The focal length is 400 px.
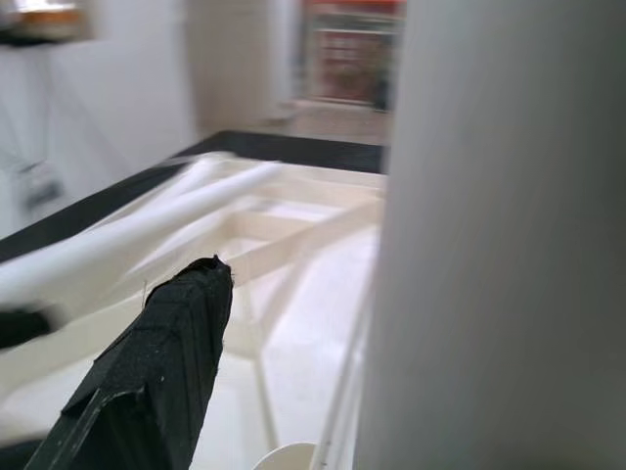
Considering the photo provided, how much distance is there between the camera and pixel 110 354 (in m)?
0.070

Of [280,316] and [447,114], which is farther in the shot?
[280,316]

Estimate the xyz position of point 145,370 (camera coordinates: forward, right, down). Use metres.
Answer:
(0.064, -0.027, 0.022)

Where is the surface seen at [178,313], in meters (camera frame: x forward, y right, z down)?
(0.076, -0.026, 0.016)

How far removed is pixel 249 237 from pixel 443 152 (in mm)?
369

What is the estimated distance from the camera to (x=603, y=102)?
0.046 m

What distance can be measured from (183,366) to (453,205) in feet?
0.177

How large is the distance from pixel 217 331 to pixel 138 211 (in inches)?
13.66

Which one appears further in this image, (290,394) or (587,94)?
(290,394)

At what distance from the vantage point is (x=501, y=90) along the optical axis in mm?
51

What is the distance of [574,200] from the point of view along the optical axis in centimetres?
4.9

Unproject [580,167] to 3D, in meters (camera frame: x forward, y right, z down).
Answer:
(0.048, 0.033, -0.008)

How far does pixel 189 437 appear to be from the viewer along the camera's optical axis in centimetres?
7.2

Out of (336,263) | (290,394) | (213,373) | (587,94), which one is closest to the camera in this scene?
(587,94)

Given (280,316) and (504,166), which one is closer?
(504,166)

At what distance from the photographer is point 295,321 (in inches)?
12.22

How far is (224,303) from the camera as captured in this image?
0.323ft

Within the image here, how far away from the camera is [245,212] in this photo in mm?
458

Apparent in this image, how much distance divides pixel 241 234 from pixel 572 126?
39.3cm

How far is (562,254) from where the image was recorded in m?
0.054

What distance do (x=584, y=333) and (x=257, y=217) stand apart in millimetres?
408

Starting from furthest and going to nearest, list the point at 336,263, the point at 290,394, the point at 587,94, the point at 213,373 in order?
the point at 336,263, the point at 290,394, the point at 213,373, the point at 587,94

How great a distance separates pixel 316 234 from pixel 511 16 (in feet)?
1.238
